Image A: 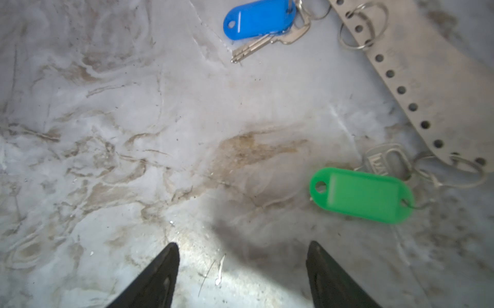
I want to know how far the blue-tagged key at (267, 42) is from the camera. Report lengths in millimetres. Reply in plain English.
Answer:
The blue-tagged key at (267, 42) appears at a camera distance of 115 mm.
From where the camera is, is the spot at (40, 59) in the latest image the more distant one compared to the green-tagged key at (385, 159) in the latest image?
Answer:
yes
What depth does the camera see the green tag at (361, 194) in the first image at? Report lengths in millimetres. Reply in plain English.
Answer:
The green tag at (361, 194) in the first image has a depth from the camera of 92 mm.
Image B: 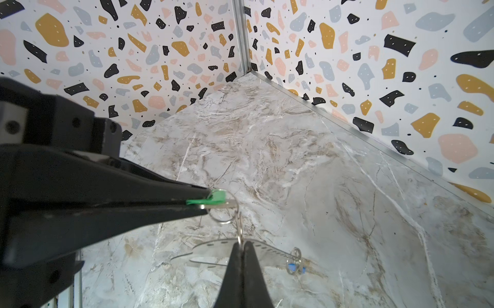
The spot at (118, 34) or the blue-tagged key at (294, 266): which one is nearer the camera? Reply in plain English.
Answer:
Measured from the camera, the closer of the spot at (118, 34) and the blue-tagged key at (294, 266) is the blue-tagged key at (294, 266).
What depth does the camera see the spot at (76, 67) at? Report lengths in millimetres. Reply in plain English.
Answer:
Seen from the camera, the spot at (76, 67) lies at a depth of 505 mm.
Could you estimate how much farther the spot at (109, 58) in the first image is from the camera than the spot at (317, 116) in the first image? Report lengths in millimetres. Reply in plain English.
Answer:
Along the optical axis, the spot at (109, 58) in the first image is offset behind the spot at (317, 116) in the first image by 45 mm.
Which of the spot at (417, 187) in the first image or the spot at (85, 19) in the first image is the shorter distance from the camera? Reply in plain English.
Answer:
Out of the spot at (417, 187) in the first image and the spot at (85, 19) in the first image, closest to the camera is the spot at (417, 187) in the first image.
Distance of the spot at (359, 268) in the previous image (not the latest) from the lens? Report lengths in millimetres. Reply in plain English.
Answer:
The estimated depth of the spot at (359, 268) in the previous image (not the latest) from the camera is 93 mm.
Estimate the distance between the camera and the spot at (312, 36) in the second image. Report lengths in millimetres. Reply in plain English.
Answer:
The spot at (312, 36) in the second image has a depth from the camera of 477 mm.
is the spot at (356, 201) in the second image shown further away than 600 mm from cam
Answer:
no
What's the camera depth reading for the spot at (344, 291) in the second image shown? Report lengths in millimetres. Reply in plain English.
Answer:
The camera is separated from the spot at (344, 291) in the second image shown by 286 mm.
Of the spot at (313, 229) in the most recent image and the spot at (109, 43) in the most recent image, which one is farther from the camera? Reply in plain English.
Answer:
Between the spot at (313, 229) in the most recent image and the spot at (109, 43) in the most recent image, the one that lies farther from the camera is the spot at (109, 43) in the most recent image.
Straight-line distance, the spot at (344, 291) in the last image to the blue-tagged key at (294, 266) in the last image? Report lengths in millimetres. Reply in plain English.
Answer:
The distance separating the spot at (344, 291) in the last image and the blue-tagged key at (294, 266) in the last image is roughly 83 mm.
